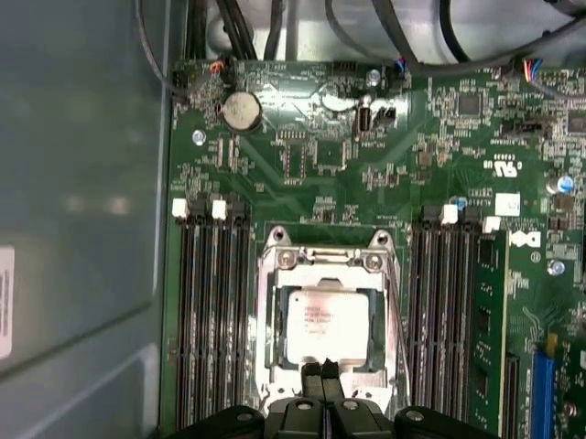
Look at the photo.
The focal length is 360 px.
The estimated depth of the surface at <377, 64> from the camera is 7.9in.
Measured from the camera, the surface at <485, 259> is 7.0in away.
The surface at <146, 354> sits 7.5in from the camera.
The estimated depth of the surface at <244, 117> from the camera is 7.6in.
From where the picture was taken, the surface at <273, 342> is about 7.7in away.
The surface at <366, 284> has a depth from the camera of 7.4in.
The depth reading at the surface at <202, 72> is 7.9in.
